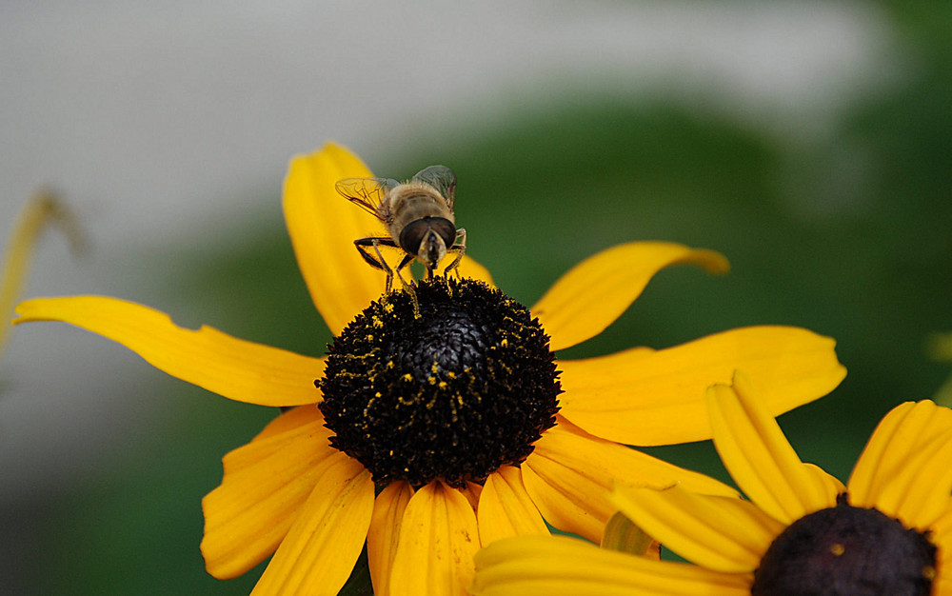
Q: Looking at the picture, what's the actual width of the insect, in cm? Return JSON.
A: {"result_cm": 1}
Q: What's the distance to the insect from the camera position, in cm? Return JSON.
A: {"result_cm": 11}
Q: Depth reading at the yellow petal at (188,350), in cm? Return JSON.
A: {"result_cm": 10}
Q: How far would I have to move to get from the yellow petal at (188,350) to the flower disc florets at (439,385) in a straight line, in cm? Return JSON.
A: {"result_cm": 2}
